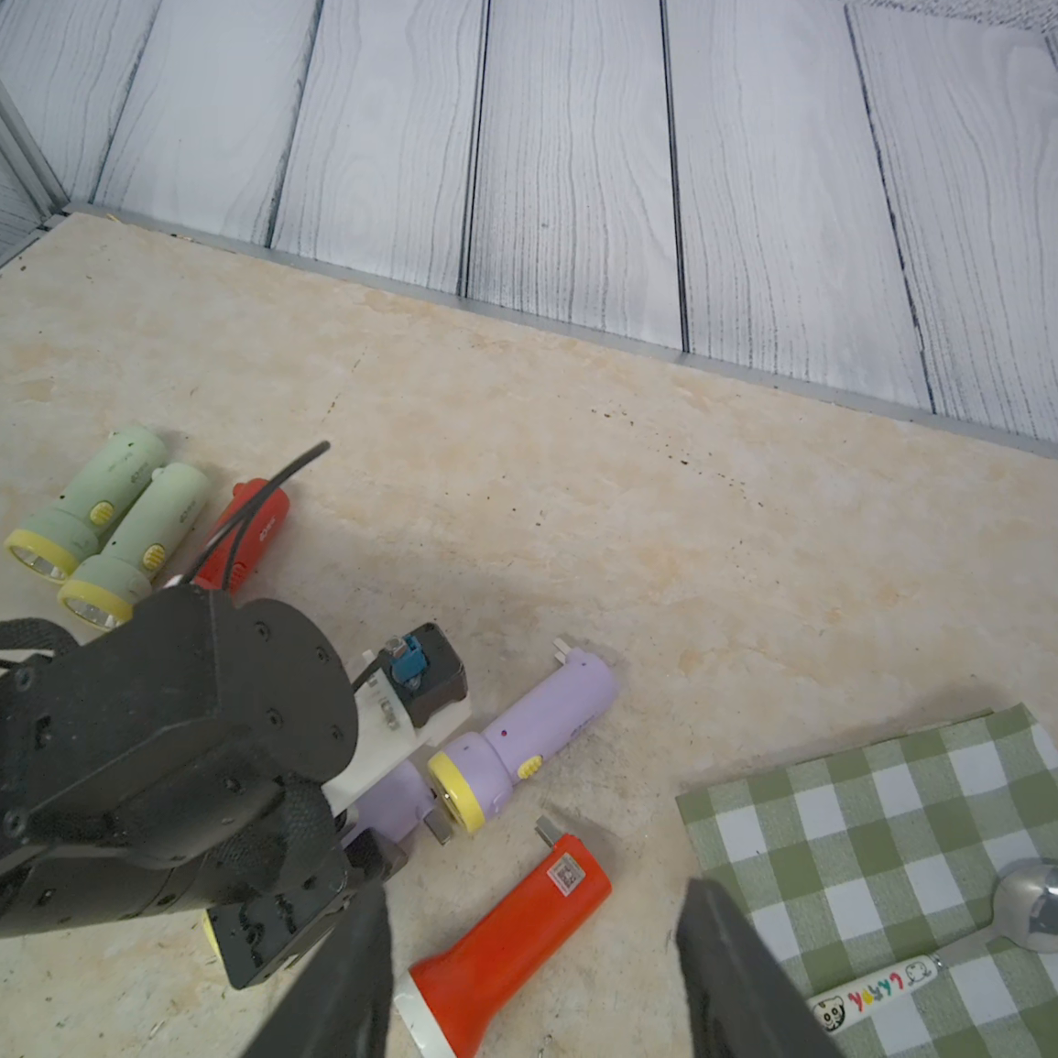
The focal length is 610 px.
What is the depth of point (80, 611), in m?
0.403
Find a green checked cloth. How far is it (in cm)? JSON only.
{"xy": [857, 845], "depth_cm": 33.8}
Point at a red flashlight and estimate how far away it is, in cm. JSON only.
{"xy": [454, 987], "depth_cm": 28.7}
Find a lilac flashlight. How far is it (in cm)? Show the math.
Pixel: (485, 762)
Edges: (445, 804), (600, 658)
Size in pixels = √((600 - 445)² + (804 - 658)²) = 213 px
Physical size ≈ 11.9 cm
Distance = focal length × physical size / size in pixels = 610 × 11.9 / 213 = 34.1 cm
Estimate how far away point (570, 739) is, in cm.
36.2
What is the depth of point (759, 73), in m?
0.432
